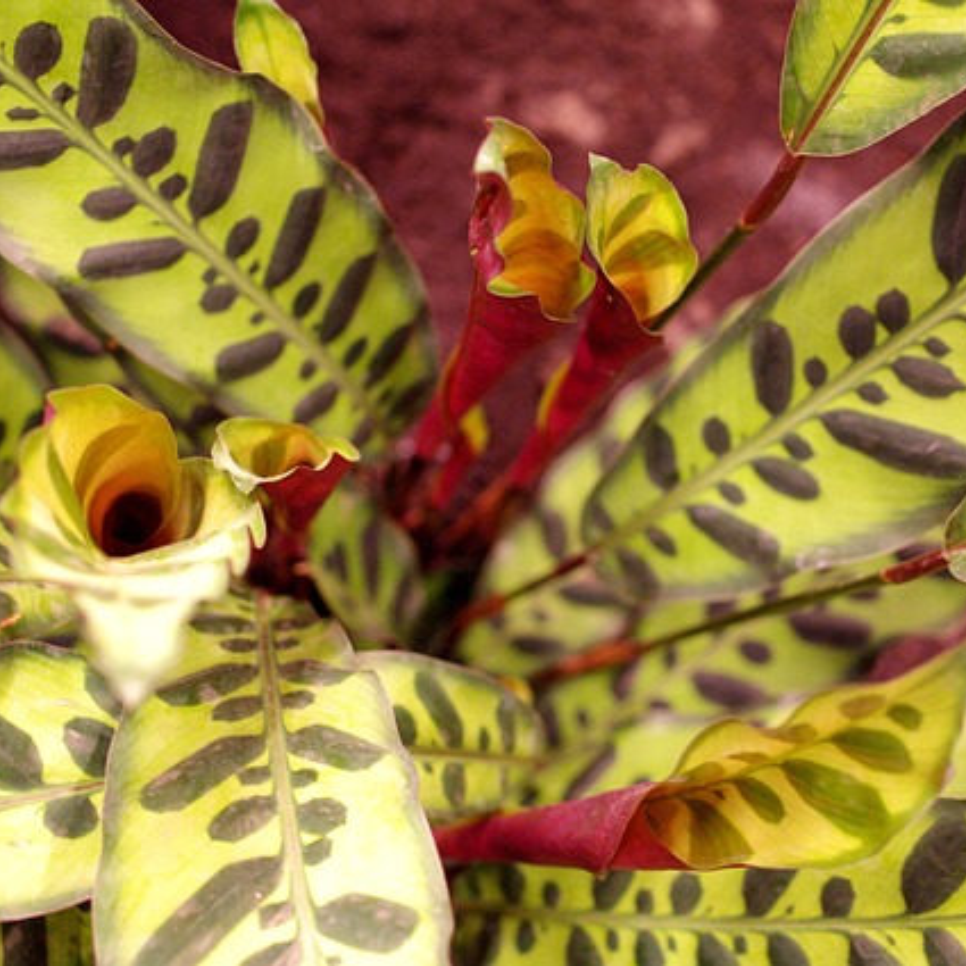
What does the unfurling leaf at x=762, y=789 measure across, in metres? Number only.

0.038

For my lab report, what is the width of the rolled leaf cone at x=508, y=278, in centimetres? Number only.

3.1

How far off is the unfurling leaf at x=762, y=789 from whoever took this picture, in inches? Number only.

20.1

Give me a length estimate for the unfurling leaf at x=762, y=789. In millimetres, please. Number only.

135

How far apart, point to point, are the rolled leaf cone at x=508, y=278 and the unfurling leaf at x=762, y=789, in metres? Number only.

0.155

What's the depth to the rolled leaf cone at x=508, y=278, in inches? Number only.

21.3

